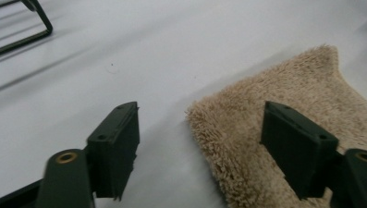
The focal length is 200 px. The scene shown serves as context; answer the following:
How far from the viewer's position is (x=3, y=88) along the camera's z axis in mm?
128

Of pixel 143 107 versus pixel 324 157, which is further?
pixel 143 107

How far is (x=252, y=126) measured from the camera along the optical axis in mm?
122

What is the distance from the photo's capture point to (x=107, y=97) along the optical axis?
0.14 meters

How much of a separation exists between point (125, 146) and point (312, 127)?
2.80 inches

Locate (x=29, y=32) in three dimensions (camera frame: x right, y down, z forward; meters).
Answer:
(-0.116, -0.054, 0.147)

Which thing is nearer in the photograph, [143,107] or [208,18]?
[143,107]

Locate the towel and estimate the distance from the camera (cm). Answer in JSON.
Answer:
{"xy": [243, 118], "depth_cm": 12.7}

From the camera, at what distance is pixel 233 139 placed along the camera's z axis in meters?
0.12

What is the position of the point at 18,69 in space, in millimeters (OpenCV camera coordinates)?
(-113, -23, 134)

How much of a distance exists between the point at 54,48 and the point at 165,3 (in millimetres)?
99

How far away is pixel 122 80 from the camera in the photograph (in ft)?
0.47

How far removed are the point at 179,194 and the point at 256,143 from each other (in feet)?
0.17

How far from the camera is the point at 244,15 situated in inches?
7.27

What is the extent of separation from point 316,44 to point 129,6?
170mm

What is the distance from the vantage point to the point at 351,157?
0.06m

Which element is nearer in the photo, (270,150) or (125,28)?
(270,150)

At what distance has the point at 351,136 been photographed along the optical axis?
13.9 centimetres
